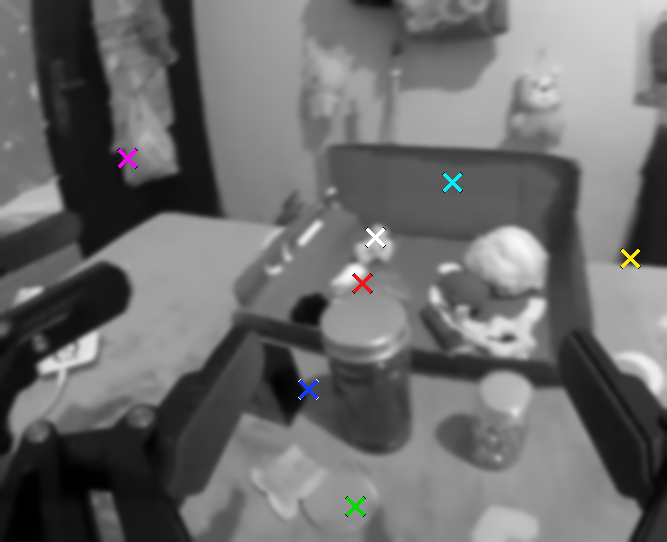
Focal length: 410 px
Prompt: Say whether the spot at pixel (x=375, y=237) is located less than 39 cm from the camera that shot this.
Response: no

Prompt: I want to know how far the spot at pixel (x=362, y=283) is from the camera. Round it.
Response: 50 cm

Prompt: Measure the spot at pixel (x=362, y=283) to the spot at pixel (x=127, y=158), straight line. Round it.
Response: 122 cm

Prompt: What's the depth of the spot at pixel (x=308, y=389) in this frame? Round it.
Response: 38 cm

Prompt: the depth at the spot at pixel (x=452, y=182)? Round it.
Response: 52 cm

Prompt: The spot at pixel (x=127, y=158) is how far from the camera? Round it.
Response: 133 cm

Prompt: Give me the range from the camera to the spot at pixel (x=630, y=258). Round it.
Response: 119 cm

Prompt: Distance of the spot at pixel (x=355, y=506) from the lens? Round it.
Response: 26 cm

